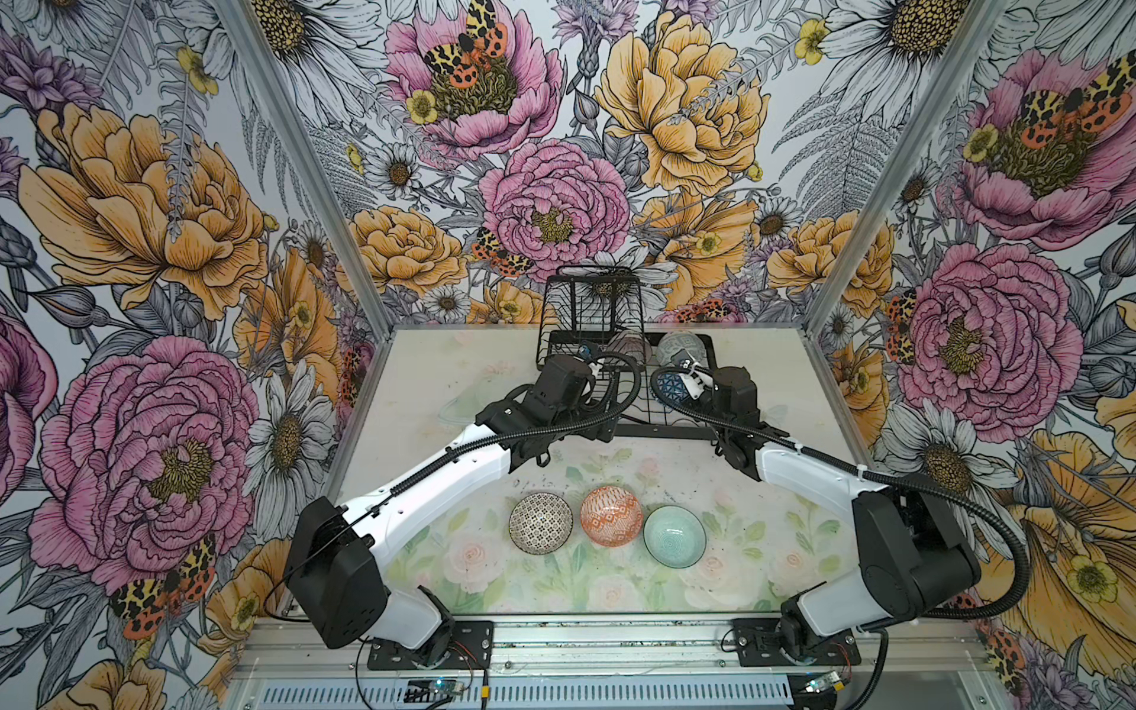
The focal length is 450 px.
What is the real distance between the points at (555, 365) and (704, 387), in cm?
32.0
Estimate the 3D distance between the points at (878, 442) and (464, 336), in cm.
105.2
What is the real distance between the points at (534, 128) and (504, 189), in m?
0.145
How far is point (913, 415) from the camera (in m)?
0.913
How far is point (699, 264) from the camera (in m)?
1.128
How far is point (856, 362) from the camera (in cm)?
109.9
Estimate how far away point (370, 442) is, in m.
1.019
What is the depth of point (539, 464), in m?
0.658
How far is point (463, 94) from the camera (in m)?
0.839
